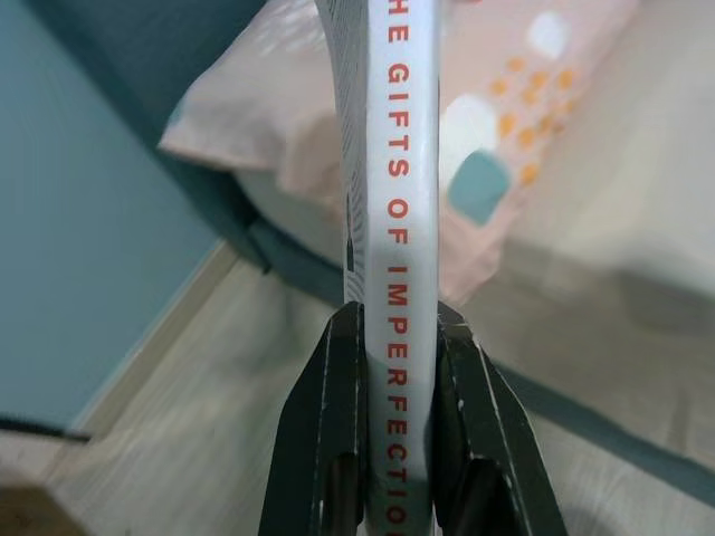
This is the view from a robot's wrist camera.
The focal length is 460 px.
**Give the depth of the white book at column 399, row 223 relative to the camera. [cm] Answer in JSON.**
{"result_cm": 7.4}

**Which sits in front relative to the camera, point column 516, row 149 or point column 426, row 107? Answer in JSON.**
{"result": "point column 426, row 107"}

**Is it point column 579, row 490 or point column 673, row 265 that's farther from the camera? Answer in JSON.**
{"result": "point column 579, row 490"}

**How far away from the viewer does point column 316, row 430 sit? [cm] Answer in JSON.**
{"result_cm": 6.5}

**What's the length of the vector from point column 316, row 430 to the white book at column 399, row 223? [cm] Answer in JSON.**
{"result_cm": 3.4}

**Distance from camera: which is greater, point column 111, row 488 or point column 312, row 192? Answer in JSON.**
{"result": "point column 111, row 488"}

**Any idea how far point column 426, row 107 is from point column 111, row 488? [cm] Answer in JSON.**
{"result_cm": 91.8}

